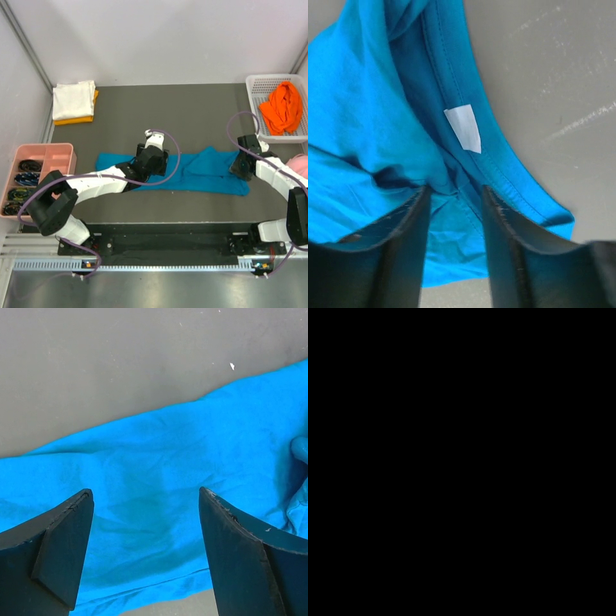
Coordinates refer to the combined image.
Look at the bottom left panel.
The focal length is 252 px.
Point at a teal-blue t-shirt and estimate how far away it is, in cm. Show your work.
Pixel: (204, 450)
Edge pixels: (131, 416), (188, 595)
Apparent span = √((188 - 131)² + (595 - 416)²) = 188 px
True span ≈ 15.2 cm
Depth = focal length · true span / apparent span = 252 · 15.2 / 188 = 20.4 cm
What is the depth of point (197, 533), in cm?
19.5
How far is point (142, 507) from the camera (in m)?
0.19
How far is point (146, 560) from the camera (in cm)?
19.3
